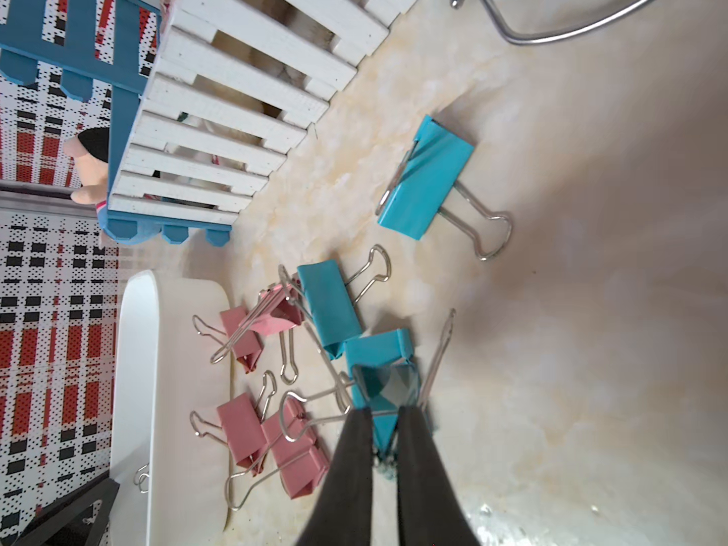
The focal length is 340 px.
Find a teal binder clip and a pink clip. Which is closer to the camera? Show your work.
Teal binder clip: pixel (430, 167), depth ≈ 15.6 cm
Pink clip: pixel (238, 414), depth ≈ 27.3 cm
Comparison: 15.6 < 27.3
Answer: teal binder clip
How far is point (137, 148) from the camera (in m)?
0.234
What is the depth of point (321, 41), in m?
0.206
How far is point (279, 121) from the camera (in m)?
0.248
